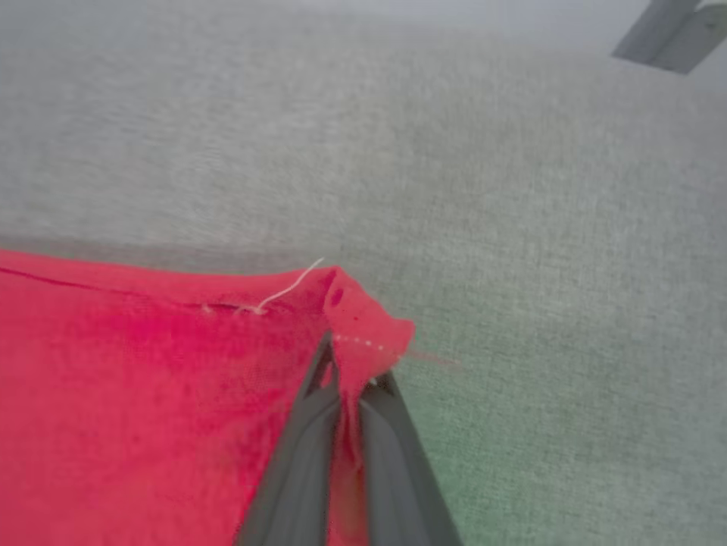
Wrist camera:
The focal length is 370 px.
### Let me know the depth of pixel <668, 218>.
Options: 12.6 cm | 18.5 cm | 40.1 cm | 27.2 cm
18.5 cm

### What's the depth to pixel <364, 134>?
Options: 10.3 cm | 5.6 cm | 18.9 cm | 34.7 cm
18.9 cm

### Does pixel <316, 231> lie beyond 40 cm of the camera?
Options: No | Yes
No

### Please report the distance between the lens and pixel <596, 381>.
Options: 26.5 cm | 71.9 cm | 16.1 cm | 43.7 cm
16.1 cm

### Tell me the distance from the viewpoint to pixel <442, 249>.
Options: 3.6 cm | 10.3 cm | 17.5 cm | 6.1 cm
17.5 cm

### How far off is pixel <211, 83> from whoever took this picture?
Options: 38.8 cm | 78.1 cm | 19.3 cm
19.3 cm

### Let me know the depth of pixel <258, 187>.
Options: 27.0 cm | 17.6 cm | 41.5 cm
17.6 cm

